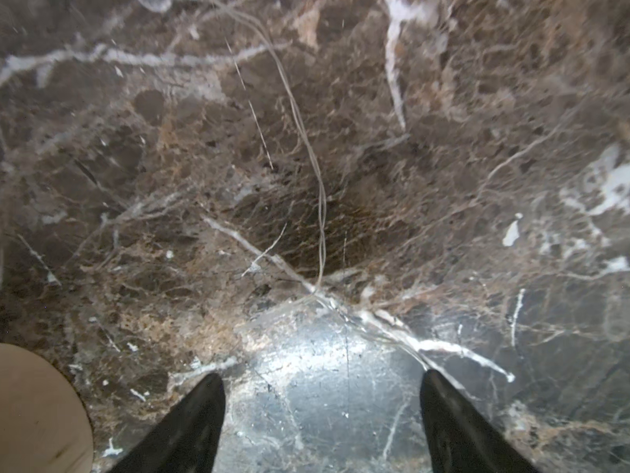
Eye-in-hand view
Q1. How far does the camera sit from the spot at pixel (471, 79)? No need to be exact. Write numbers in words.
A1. Five inches.

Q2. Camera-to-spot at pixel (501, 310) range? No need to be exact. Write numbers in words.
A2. Five inches.

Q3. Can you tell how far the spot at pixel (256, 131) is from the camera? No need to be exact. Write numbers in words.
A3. Five inches.

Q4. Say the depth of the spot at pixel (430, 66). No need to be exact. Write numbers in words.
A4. Five inches.

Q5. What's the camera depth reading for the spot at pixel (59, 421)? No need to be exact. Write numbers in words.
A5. Six inches.

